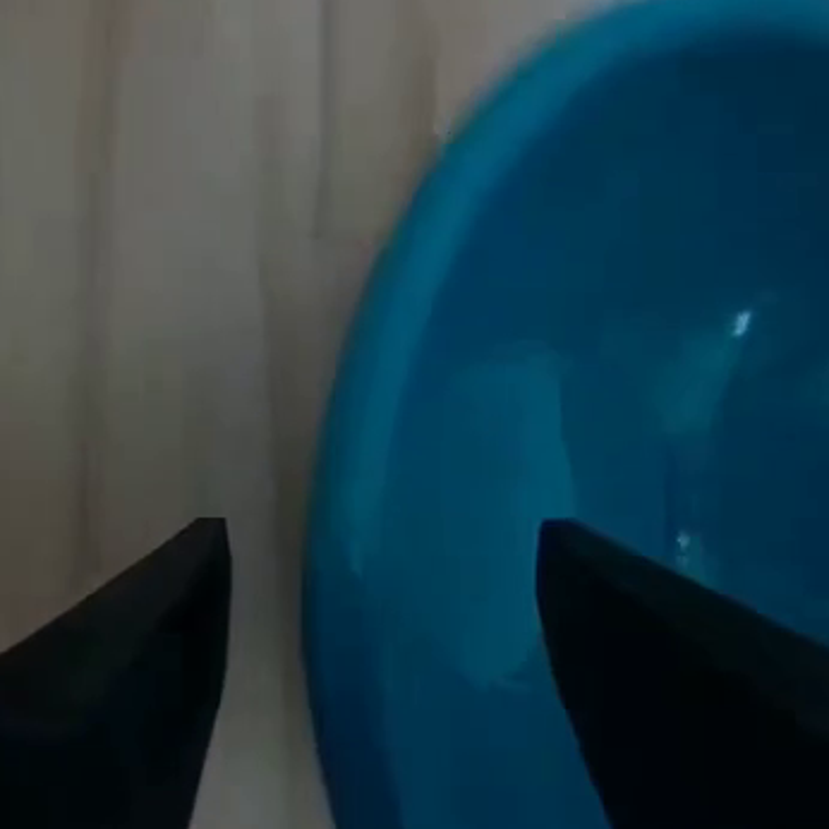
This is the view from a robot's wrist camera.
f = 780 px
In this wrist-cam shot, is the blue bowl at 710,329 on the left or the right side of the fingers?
right
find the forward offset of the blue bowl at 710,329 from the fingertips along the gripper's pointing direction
0.054 m
